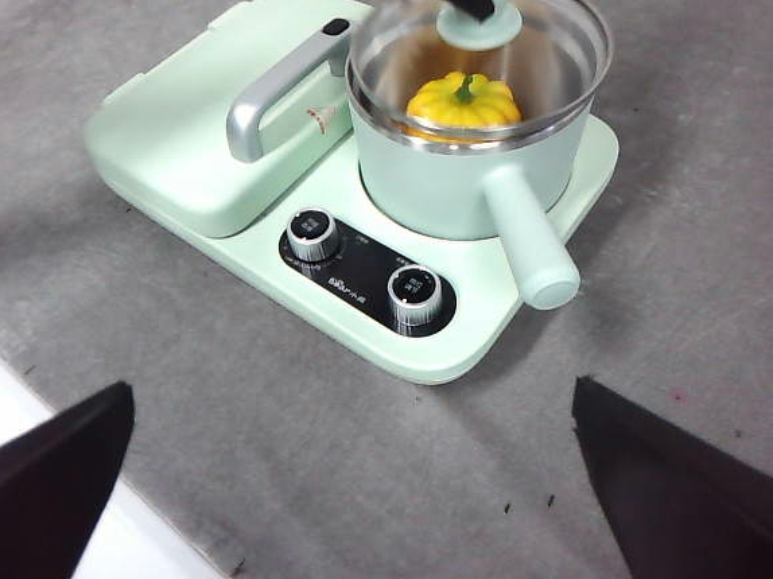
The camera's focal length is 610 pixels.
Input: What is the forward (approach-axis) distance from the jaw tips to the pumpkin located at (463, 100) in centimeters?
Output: The pumpkin located at (463, 100): 31.9 centimeters.
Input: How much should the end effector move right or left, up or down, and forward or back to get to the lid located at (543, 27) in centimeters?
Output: 12.2 centimeters right, 6.6 centimeters up and 31.5 centimeters forward, relative to the hand.
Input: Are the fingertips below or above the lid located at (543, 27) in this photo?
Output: The fingertips appear below the lid located at (543, 27) in the photo.
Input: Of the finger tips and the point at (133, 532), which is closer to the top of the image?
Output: The finger tips are closer to the top edge than the point at (133, 532).
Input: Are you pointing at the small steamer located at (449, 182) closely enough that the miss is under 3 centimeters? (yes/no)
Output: No
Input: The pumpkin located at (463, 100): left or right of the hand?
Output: I'd say right.
